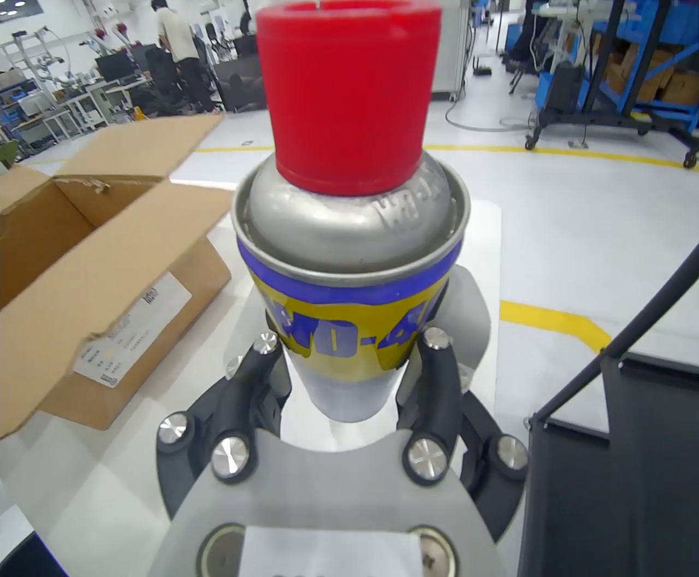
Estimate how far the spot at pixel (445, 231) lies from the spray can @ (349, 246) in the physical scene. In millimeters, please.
28 millimeters
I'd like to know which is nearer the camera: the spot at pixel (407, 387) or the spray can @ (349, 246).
the spray can @ (349, 246)
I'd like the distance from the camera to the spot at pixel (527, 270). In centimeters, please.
108.3 centimeters
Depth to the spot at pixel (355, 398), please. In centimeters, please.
11.5 centimeters
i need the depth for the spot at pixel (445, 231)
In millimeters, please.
70 millimeters
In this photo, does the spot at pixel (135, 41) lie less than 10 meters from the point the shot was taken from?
yes
